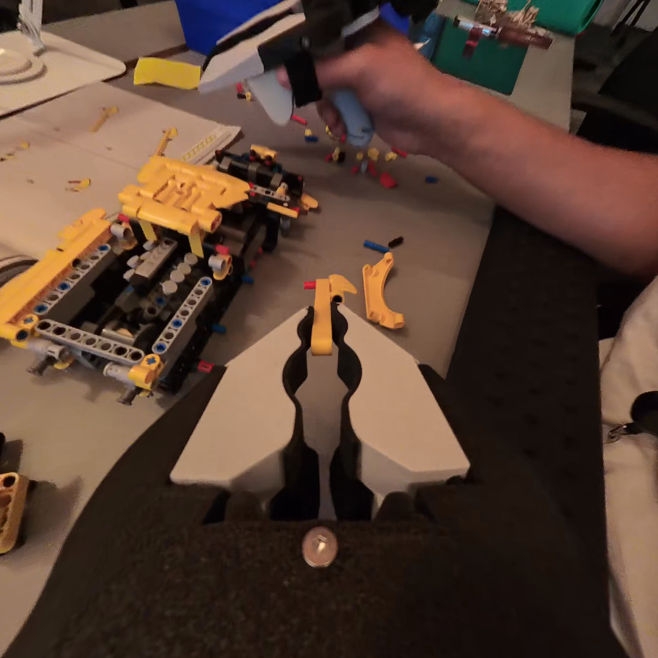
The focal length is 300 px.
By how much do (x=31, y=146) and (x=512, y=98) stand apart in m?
0.72

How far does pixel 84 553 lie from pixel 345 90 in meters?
0.34

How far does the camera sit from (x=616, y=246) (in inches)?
10.60

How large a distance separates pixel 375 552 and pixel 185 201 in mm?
197

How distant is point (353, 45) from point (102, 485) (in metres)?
0.32

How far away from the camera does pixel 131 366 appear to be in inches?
5.96

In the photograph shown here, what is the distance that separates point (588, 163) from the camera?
0.26 metres

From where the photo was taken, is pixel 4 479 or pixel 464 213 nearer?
pixel 4 479

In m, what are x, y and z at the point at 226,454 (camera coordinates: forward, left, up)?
(0.068, 0.023, -0.028)

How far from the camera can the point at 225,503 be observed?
60mm

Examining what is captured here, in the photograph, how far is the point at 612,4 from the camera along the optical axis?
420.1 cm

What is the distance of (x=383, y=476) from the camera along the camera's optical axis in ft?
0.22

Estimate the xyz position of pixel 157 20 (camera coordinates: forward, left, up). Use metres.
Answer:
(0.514, 0.284, 0.511)

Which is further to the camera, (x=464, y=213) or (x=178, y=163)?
(x=464, y=213)

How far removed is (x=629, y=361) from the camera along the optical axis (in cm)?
24.3

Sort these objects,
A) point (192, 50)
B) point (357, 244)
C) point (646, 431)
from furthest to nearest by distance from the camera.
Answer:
point (192, 50)
point (357, 244)
point (646, 431)

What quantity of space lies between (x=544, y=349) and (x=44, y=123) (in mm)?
502

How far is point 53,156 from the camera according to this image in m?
0.28

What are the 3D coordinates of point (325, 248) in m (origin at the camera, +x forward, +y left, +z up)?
(0.274, 0.003, 0.072)

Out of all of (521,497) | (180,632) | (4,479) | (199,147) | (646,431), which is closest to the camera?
(180,632)

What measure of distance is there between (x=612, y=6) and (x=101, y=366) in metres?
7.12

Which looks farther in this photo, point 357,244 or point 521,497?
point 357,244

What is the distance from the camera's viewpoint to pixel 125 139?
315mm
